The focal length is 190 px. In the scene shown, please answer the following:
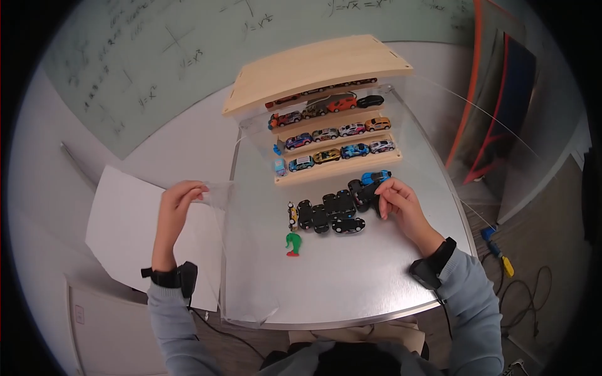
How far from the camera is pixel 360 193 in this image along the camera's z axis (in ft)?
1.236

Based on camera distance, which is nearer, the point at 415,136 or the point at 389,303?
the point at 389,303

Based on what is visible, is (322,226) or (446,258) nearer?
(446,258)

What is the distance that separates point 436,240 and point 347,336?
315 mm

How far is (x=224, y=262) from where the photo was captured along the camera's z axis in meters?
0.436

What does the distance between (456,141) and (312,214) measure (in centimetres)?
96.4

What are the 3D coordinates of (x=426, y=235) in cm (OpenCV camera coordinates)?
(21.4, 6.7, 28.1)

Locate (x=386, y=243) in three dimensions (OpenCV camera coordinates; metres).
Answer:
(0.169, 0.095, 0.357)

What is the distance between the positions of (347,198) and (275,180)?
0.192 meters

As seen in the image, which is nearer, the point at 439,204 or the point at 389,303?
the point at 389,303

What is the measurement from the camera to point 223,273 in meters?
0.424

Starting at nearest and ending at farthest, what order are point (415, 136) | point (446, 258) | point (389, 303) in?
point (446, 258) < point (389, 303) < point (415, 136)

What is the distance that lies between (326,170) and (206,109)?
55.5cm

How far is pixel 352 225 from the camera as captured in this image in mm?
369

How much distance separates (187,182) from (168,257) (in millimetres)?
133

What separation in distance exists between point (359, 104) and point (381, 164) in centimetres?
16.0

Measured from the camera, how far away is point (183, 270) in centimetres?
27.7

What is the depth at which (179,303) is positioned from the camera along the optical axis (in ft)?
0.844

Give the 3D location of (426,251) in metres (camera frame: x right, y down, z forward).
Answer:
(0.221, 0.097, 0.285)

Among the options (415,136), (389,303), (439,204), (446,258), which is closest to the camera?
(446,258)

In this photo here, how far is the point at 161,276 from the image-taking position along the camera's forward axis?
24.5 cm

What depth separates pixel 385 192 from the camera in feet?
1.032

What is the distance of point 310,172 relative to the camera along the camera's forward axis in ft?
1.530
